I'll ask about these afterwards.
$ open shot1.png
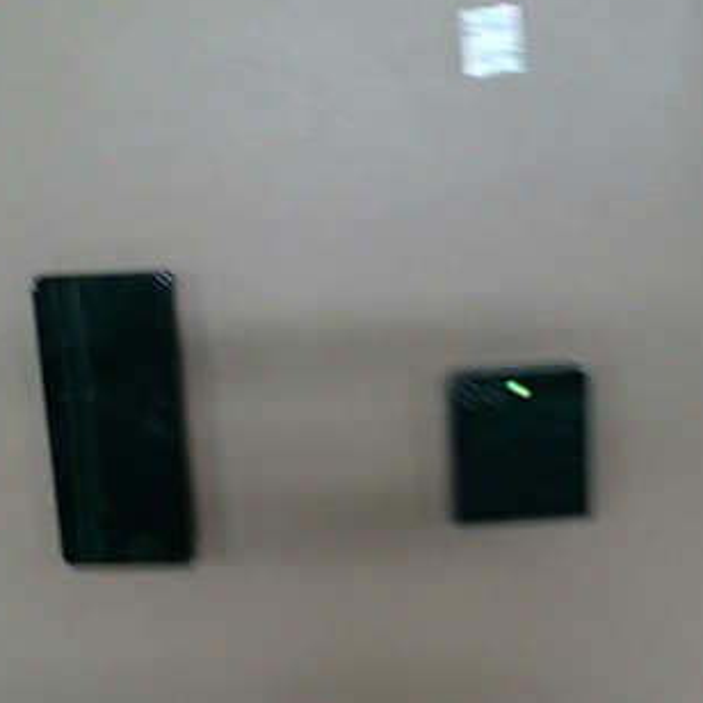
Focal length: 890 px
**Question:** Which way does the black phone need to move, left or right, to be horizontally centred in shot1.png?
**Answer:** right

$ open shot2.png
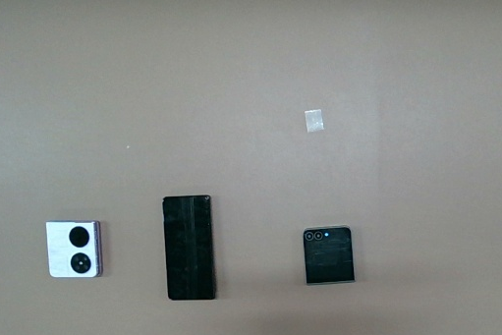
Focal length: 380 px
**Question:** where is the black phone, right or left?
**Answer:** right

